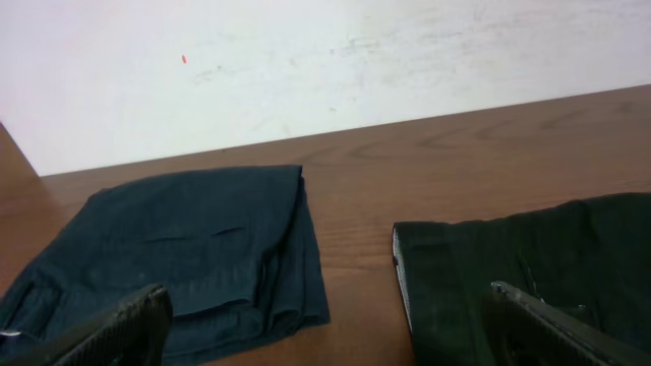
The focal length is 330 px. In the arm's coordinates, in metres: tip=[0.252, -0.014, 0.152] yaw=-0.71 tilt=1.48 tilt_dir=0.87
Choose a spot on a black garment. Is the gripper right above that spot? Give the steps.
Black garment: at (568, 250)
Where the gripper would land: below the picture
Gap right in the picture ≈ 0.194 m
Gap up in the picture ≈ 0.150 m
Picture right, in the arm's axes = (cos(yaw), sin(yaw)) = (cos(-0.71), sin(-0.71)) = (0.758, -0.652)
Picture up, in the arm's axes = (-sin(yaw), cos(yaw)) = (0.652, 0.758)
Move = gap right · picture right + gap up · picture up = 0.194 · (0.758, -0.652) + 0.150 · (0.652, 0.758) = (0.245, -0.013) m
New position = tip + move = (0.252, -0.014) + (0.245, -0.013) = (0.497, -0.027) m
Length of the move = √(0.245² + (-0.013)²) = 0.245 m
Lined up (within 0.02 m)? 0.245 ≥ 0.02, so no
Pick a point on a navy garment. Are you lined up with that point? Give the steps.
Navy garment: at (201, 232)
Where the gripper would land: below the picture
Gap right in the picture ≈ -0.136 m
Gap up in the picture ≈ 0.184 m
Picture right, in the arm's axes = (cos(yaw), sin(yaw)) = (cos(-0.71), sin(-0.71)) = (0.758, -0.652)
Picture up, in the arm's axes = (-sin(yaw), cos(yaw)) = (0.652, 0.758)
Move = gap right · picture right + gap up · picture up = -0.136 · (0.758, -0.652) + 0.184 · (0.652, 0.758) = (0.017, 0.228) m
New position = tip + move = (0.252, -0.014) + (0.017, 0.228) = (0.269, 0.214) m
Length of the move = √(0.017² + 0.228²) = 0.229 m
Lined up (within 0.02 m)? 0.229 ≥ 0.02, so no
